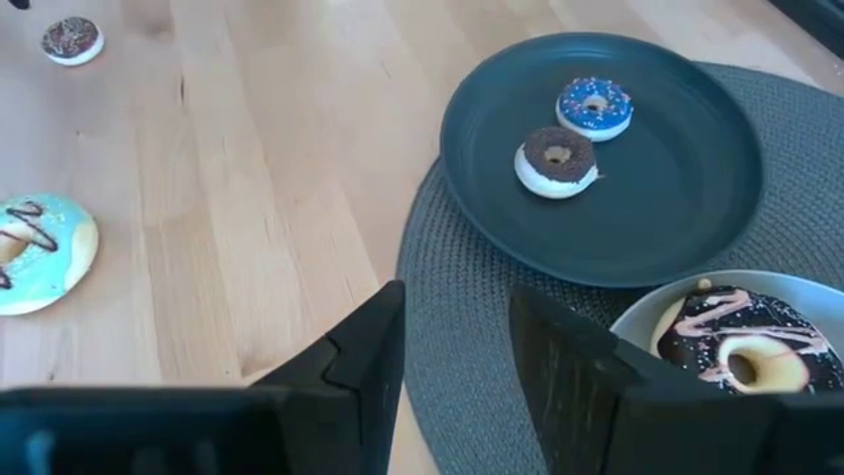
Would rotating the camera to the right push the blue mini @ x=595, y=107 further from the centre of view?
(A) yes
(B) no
(B) no
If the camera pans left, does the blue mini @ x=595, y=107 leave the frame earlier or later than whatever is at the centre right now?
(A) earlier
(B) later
(A) earlier
